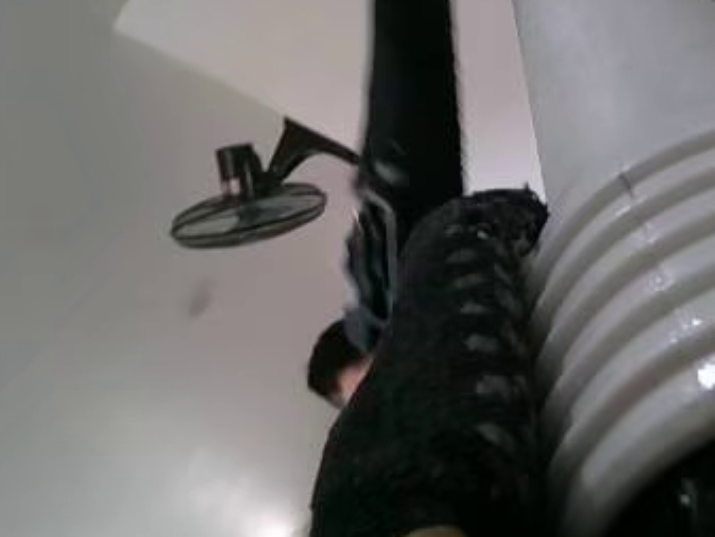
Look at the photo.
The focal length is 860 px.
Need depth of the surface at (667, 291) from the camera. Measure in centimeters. Estimated at 6.0 cm.
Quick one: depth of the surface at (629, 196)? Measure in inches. Estimated at 2.6 in.
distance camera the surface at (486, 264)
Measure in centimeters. Looks like 7.0 cm.
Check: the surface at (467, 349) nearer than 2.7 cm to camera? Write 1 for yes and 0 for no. 0
